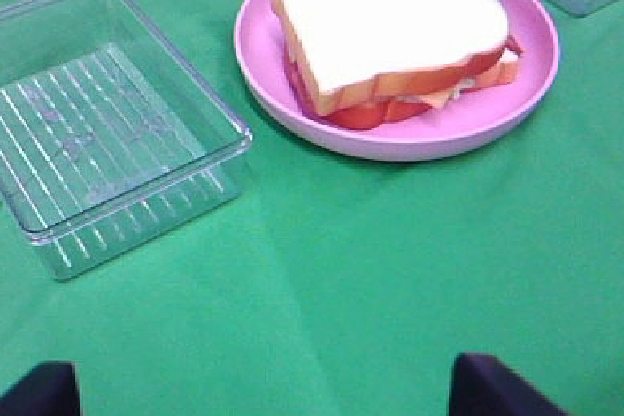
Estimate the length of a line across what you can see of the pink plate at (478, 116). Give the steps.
True size ≈ 20.7 cm
Edge pixels: (236, 50), (559, 50)
Size in the image = 559 - 236 = 323 px
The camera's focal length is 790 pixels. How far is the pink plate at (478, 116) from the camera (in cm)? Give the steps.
Depth = focal length × true size / size in the image = 790 × 20.7 / 323 = 50.6 cm
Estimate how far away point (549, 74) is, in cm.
49.2
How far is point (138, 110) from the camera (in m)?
0.52
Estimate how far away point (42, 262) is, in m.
0.44
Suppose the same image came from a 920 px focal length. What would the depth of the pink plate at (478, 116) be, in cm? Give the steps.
Depth = focal length × true size / size in the image = 920 × 20.7 / 323 = 59.0 cm
